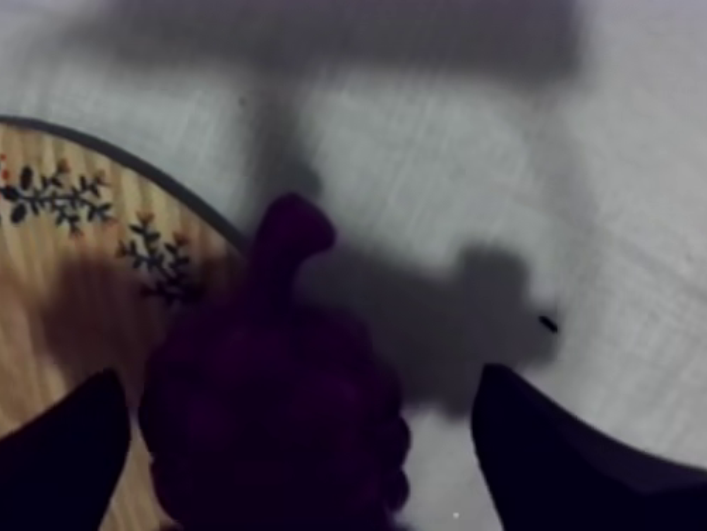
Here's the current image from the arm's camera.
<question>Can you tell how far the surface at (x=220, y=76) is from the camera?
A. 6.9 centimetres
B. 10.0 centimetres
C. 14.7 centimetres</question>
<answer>C</answer>
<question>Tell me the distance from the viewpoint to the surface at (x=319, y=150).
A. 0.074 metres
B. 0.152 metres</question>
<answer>B</answer>
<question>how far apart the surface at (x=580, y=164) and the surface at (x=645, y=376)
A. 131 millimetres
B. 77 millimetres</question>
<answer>B</answer>
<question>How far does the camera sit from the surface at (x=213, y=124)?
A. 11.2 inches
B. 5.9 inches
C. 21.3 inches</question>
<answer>B</answer>
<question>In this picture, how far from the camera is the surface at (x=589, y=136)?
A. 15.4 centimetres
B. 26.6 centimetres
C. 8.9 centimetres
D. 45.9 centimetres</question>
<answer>A</answer>
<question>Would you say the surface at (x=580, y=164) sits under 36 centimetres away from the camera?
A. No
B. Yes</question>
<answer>B</answer>
